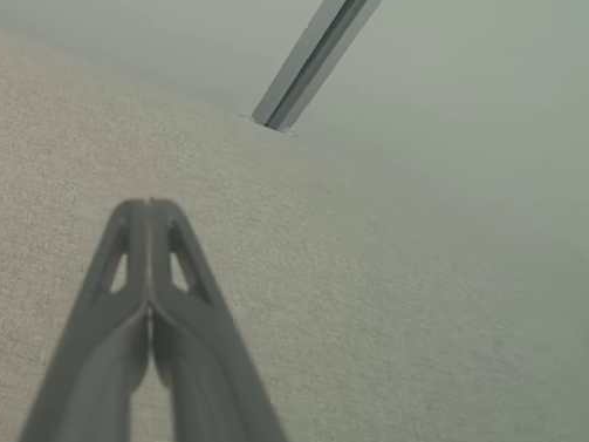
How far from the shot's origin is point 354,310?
0.368 meters

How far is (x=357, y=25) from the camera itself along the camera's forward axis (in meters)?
0.804

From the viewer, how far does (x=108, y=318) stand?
0.253ft

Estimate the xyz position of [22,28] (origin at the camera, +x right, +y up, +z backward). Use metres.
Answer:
(-0.341, 0.246, -0.660)

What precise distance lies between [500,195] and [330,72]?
40.2 cm

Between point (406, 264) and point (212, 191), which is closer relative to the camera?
point (212, 191)

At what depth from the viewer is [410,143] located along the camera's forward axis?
3.142 ft

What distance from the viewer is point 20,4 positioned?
0.641 m

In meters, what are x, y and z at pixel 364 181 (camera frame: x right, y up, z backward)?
(0.061, 0.037, -0.539)

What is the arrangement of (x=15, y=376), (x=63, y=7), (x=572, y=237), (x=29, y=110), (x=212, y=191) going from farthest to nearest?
(x=572, y=237) > (x=63, y=7) > (x=212, y=191) > (x=29, y=110) > (x=15, y=376)

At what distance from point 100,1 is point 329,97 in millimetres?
366

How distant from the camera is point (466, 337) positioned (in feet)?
1.389

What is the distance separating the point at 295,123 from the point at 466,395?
57.8 centimetres

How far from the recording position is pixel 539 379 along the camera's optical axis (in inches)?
17.35

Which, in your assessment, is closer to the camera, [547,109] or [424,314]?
[424,314]

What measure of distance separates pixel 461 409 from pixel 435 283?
0.114 meters

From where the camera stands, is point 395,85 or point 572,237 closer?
point 395,85

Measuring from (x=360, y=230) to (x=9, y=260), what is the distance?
10.83 inches

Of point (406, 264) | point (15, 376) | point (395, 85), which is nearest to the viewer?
point (15, 376)

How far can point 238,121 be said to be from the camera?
1.589ft

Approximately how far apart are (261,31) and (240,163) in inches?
15.64

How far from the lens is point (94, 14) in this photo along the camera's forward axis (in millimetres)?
679

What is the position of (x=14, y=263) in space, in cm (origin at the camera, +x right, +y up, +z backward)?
(-12.6, -2.0, -24.3)
